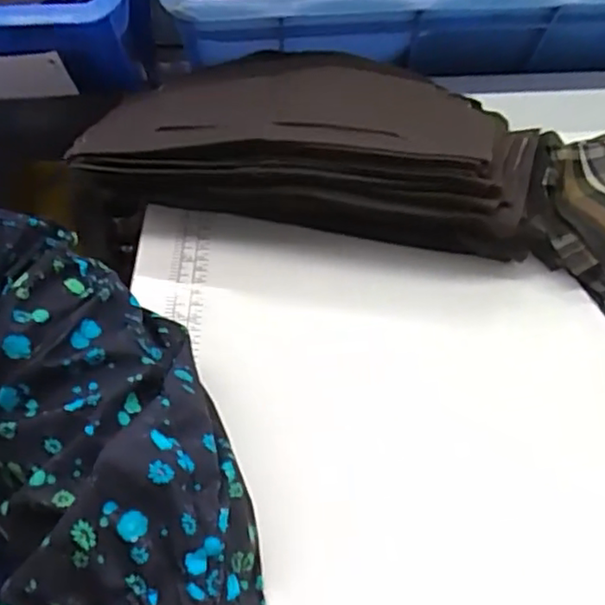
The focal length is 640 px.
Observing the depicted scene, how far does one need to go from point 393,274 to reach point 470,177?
0.074 metres

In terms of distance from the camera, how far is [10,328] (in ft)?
0.910

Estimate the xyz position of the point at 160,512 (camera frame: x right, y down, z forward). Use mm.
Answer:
(-49, 72, 218)

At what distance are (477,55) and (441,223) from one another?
25.6cm

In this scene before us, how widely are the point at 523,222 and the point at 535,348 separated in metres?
0.079

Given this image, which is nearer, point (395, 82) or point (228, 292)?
point (228, 292)

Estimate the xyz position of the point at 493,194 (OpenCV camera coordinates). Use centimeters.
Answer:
(11.5, -6.5, 38.1)

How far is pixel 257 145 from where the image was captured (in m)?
0.402

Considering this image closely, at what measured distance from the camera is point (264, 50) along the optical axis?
54.4cm

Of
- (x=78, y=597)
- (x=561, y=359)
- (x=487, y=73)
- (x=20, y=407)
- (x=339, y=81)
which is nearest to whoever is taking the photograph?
(x=78, y=597)

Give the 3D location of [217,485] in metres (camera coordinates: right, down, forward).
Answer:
(-0.032, 0.069, 0.240)

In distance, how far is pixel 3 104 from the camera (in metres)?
0.567

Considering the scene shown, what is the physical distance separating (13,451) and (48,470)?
0.027 meters

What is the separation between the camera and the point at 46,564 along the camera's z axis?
8.03 inches

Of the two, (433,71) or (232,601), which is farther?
(433,71)

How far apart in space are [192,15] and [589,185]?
318 mm

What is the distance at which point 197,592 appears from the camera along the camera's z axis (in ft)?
0.692

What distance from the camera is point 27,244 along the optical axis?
0.991 feet

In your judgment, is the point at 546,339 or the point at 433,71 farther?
the point at 433,71

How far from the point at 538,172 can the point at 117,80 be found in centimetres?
36.1

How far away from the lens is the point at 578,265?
1.273 feet

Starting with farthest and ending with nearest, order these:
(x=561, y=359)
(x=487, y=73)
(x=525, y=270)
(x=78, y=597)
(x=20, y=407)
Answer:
(x=487, y=73), (x=525, y=270), (x=561, y=359), (x=20, y=407), (x=78, y=597)

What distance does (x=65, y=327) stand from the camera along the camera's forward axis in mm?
278
